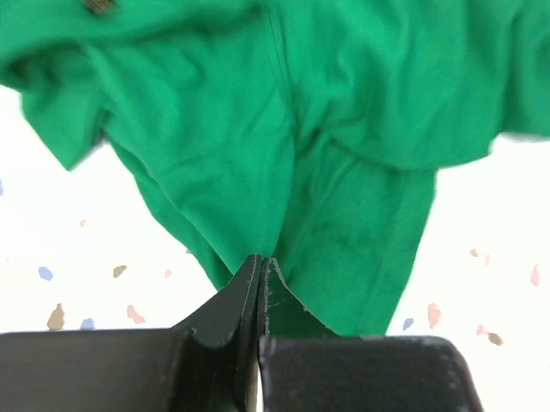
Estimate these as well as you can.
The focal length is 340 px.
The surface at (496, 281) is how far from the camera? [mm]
226
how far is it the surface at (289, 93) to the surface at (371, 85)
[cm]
5.0
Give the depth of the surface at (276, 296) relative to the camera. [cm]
9.8
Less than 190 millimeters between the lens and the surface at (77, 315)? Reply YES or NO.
NO
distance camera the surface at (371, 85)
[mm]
177
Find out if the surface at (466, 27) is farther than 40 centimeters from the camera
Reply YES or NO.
NO
